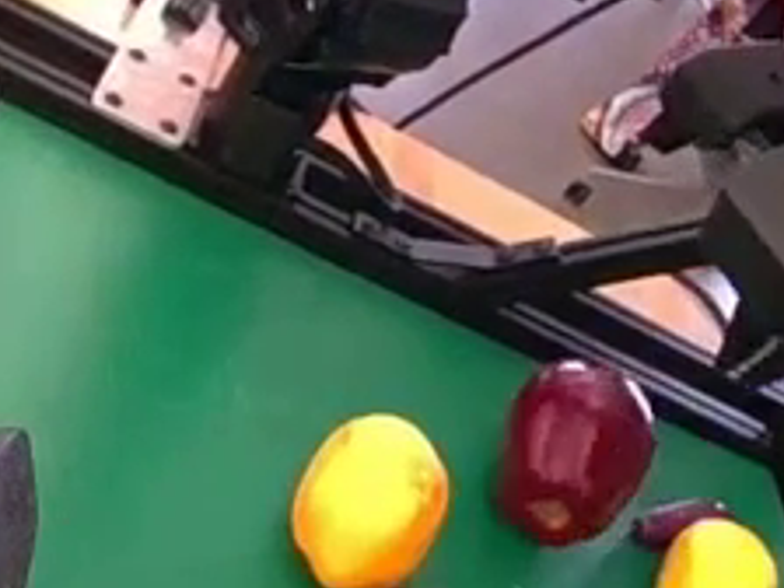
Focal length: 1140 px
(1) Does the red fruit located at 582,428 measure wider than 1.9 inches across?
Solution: Yes
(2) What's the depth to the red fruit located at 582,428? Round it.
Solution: 19 inches
